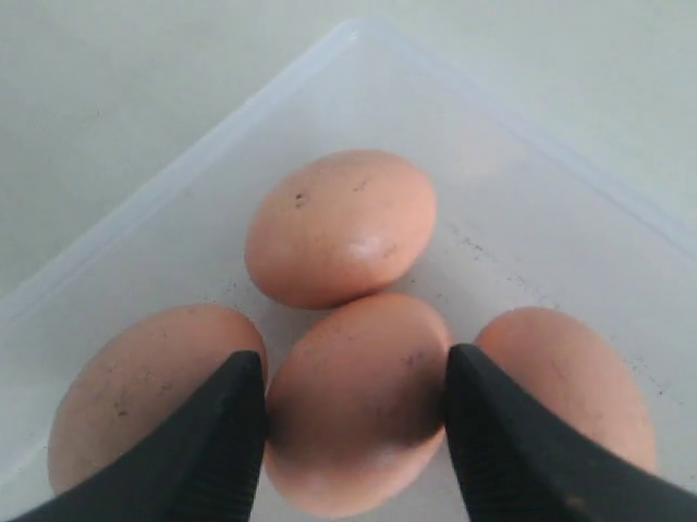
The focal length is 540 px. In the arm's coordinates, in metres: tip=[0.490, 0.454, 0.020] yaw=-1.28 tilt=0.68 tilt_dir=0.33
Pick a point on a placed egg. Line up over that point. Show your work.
Placed egg: at (344, 225)
Spot straight below the gripper: (353, 390)
Error right in the image ≈ -0.003 m
Error up in the image ≈ 0.039 m
Image right, in the arm's axes = (cos(yaw), sin(yaw)) = (cos(-1.28), sin(-1.28)) = (0.287, -0.958)
Image up, in the arm's axes = (-sin(yaw), cos(yaw)) = (0.958, 0.287)
Move = error right × image right + error up × image up = -0.003 × (0.287, -0.958) + 0.039 × (0.958, 0.287) = (0.037, 0.014) m
Goal = tip + move = (0.490, 0.454) + (0.037, 0.014) = (0.527, 0.468) m
Distance to move = √(0.037² + 0.014²) = 0.040 m
Lined up before moving (within 0.02 m)? 0.040 ≥ 0.02, so no
